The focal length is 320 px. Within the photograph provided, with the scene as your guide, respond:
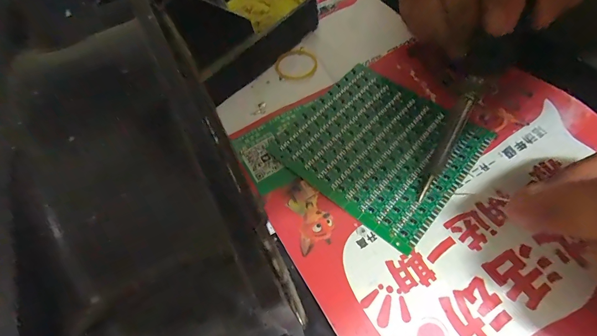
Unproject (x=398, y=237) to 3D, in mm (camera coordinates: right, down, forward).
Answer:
(51, 35, 164)

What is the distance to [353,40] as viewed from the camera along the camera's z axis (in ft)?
0.821

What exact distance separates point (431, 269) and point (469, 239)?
0.089ft

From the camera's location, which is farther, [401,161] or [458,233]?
[401,161]

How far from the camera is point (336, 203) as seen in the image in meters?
0.176

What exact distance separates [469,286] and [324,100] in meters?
0.134

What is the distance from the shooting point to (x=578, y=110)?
193 mm

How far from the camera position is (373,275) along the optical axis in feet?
0.510

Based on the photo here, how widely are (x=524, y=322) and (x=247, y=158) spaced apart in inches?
6.38

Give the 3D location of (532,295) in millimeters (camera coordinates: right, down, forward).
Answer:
(107, 58, 147)

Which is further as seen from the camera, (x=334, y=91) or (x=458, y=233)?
(x=334, y=91)

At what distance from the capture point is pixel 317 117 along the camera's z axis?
206 mm

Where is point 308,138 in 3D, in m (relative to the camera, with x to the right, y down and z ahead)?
(0.006, -0.018, 0.199)

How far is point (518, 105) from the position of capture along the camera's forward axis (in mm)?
202

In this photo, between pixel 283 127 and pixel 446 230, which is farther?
pixel 283 127

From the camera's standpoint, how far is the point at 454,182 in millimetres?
176

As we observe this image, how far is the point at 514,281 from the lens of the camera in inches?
5.93

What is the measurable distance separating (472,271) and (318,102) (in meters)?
0.130

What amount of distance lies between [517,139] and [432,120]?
4.9 cm

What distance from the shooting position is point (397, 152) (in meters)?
0.189

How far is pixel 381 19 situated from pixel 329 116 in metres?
0.114
